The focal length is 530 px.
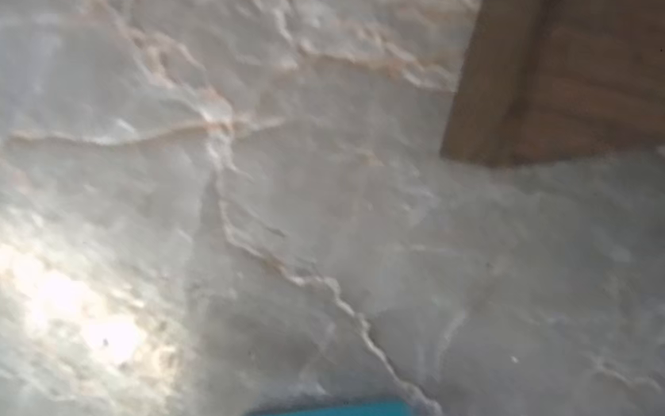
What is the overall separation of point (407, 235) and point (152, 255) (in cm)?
4.1

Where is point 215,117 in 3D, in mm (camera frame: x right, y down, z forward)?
(-18, -12, 84)

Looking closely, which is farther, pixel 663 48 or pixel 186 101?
pixel 186 101

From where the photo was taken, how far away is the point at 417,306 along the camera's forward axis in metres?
0.088

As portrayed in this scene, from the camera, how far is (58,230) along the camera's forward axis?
85 mm

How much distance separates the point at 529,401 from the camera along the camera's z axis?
91 millimetres

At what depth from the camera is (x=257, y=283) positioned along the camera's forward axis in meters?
0.086

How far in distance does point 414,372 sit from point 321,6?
0.056 metres

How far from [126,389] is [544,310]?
2.83 inches

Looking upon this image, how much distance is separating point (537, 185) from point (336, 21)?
1.56 inches

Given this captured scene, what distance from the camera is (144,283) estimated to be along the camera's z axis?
0.282ft

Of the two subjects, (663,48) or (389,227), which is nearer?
(663,48)

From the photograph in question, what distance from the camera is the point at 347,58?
0.084 m

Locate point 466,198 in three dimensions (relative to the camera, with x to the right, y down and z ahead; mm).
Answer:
(22, -1, 86)

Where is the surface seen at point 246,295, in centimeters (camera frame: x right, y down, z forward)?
(-1.4, 1.4, 8.7)

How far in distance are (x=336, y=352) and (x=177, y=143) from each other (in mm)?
40

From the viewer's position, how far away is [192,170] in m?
0.084

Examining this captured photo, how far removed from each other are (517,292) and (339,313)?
30 mm

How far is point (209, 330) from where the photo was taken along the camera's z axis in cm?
8.7

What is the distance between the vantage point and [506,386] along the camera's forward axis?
90 mm

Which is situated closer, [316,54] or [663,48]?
[663,48]
